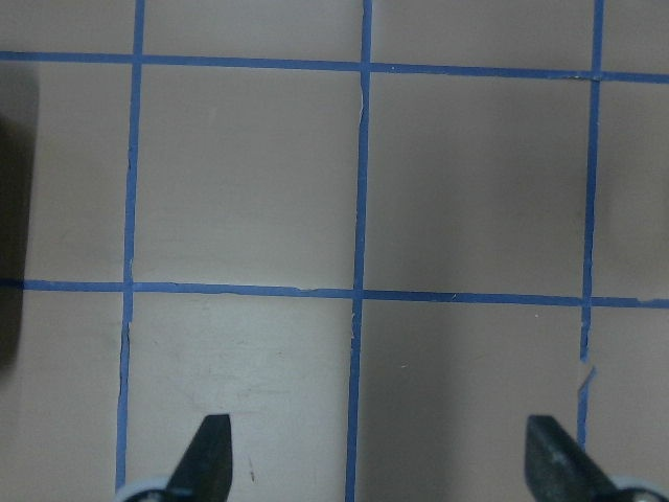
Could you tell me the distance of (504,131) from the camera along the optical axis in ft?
1.664

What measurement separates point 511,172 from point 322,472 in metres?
0.370

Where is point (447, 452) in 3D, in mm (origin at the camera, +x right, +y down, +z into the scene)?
(115, 208, 505)

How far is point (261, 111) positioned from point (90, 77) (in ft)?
0.599

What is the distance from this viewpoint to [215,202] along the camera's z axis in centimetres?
50.6

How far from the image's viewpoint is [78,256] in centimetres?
50.5

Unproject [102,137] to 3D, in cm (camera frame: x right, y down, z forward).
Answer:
(-24.4, -12.1, 50.5)

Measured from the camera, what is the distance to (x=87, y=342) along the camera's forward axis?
50.4 centimetres

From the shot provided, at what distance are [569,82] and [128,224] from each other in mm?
485

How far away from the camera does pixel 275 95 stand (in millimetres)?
506

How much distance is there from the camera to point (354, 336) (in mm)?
506

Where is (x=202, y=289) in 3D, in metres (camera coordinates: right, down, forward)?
(-0.141, 0.038, 0.505)

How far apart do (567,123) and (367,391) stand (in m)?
0.349

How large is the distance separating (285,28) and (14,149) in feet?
1.018

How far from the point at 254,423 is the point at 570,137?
17.50 inches

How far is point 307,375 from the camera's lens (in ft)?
1.657

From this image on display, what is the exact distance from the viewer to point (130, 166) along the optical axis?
1.658 ft

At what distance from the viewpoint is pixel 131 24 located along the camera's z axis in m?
0.506
